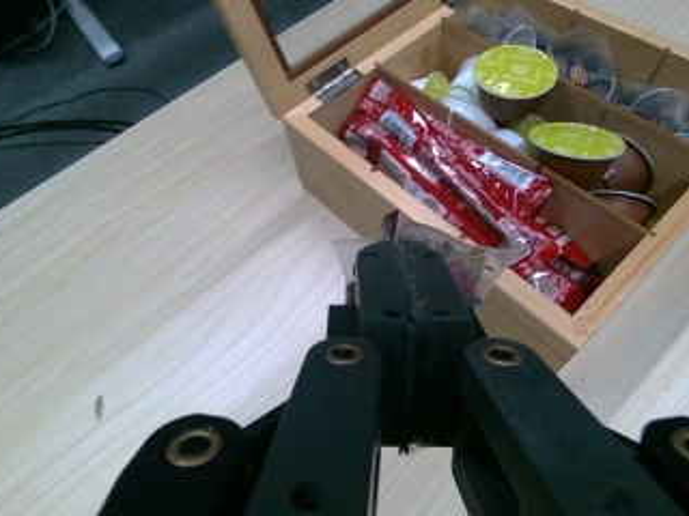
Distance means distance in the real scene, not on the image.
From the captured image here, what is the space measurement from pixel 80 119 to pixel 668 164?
1647 millimetres

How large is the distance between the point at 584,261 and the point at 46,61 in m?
1.980

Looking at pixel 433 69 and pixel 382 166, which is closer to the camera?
pixel 382 166

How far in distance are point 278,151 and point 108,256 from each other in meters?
0.162

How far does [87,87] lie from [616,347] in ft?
5.806

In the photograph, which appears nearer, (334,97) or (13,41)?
(334,97)

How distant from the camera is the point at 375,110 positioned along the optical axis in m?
0.310

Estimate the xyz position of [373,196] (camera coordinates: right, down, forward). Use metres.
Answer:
(0.018, -0.038, 0.288)

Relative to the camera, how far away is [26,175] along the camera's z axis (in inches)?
55.45

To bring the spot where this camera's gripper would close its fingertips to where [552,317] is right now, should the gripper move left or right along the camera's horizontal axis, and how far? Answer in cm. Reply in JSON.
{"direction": "right", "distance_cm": 8.9}

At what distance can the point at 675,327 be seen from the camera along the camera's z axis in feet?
0.948

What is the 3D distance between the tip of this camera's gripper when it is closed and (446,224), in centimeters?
15.5

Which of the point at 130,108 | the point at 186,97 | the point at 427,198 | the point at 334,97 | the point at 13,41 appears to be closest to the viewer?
the point at 427,198

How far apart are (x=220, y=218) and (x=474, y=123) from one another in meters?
0.206

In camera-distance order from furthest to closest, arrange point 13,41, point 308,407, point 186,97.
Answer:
point 13,41
point 186,97
point 308,407

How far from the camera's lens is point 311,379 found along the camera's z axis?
69 mm

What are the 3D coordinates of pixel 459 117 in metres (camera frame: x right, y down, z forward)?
(0.075, -0.091, 0.300)

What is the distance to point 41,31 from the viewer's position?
1788 millimetres

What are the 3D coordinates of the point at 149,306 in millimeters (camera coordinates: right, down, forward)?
(-142, 35, 344)

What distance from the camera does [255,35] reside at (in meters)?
0.294

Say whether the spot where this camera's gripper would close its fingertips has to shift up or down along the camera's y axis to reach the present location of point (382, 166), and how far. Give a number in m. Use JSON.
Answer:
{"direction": "up", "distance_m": 0.064}

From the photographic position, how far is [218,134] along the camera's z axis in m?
0.426

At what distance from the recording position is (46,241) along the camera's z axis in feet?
1.268

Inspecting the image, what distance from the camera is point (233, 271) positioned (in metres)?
0.349

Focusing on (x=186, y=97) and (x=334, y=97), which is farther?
(x=186, y=97)

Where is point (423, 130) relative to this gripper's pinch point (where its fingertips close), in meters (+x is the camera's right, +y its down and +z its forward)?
(0.036, -0.086, 0.173)

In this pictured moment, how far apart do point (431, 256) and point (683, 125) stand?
29.7cm
